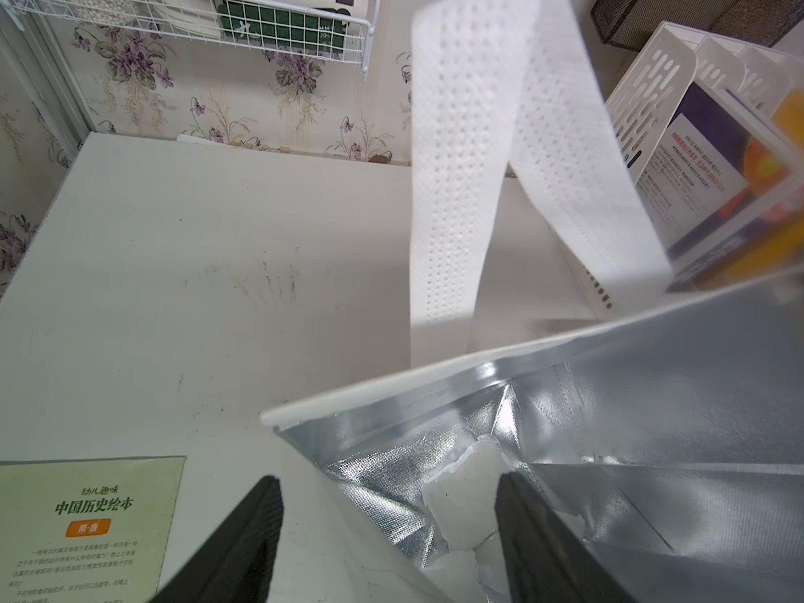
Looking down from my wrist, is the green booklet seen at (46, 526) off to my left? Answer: Yes.
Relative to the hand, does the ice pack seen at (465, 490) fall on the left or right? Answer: Right for the ice pack seen at (465, 490).
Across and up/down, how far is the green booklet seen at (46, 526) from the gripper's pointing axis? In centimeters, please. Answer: It's 27.9 centimeters to the left and 19.0 centimeters down in the gripper's frame.
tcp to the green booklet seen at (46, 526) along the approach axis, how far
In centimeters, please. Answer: 10.3 centimeters more.
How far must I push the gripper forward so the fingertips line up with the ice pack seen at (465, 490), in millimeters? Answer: 150 millimeters along the approach axis.
